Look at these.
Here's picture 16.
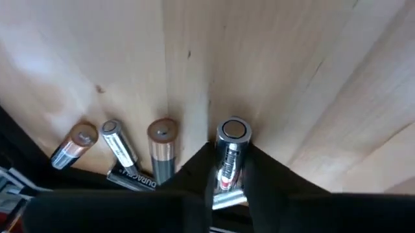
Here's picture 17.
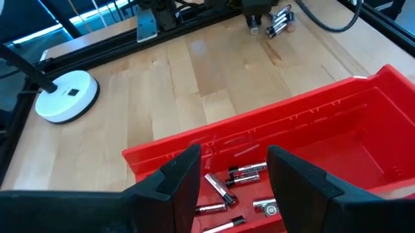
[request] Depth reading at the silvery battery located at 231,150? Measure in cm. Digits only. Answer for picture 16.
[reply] 8
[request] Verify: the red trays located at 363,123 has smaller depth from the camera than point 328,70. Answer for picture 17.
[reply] Yes
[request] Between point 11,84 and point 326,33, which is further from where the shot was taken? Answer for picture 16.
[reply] point 11,84
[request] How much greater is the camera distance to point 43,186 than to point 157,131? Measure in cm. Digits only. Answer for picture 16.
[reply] 6
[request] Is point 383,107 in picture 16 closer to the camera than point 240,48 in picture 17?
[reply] Yes
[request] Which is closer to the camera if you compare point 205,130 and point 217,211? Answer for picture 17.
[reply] point 205,130
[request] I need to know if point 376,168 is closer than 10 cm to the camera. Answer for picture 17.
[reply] No
